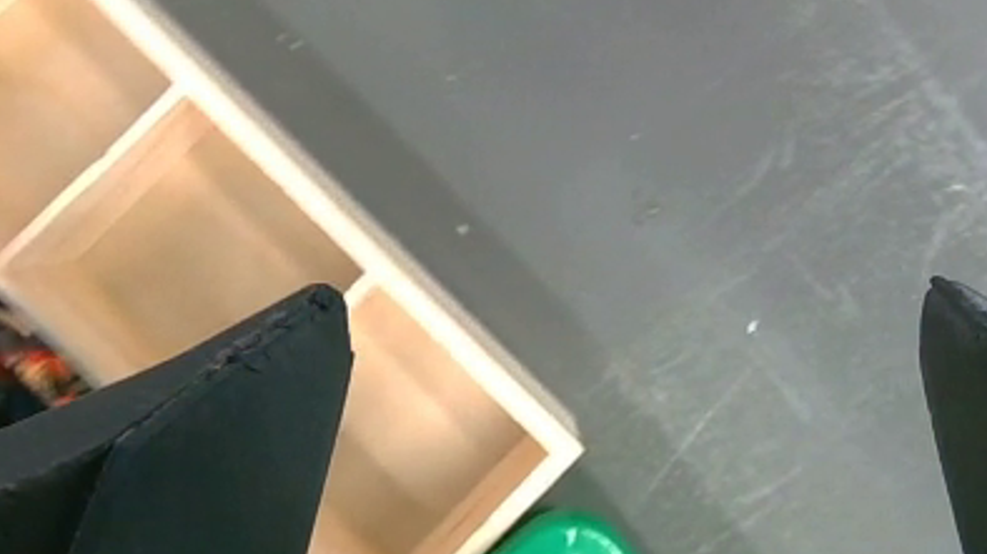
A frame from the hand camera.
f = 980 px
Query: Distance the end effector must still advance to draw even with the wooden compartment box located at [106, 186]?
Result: 9.5 cm
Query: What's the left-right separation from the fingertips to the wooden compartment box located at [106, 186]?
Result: left by 15.0 cm
